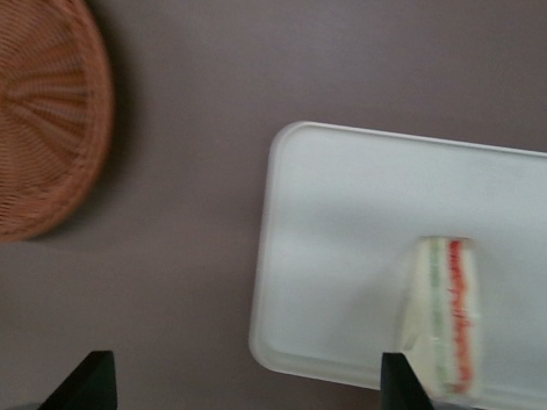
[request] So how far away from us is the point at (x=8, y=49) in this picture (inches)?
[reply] 17.7 inches.
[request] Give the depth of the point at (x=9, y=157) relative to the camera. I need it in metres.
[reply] 0.475 metres.
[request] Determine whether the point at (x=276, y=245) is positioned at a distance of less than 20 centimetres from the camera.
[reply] No.
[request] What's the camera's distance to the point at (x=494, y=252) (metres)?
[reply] 0.428 metres.
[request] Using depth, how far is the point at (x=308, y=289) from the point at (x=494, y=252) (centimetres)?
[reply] 18.6 centimetres.
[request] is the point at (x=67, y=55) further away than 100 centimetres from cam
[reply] No.
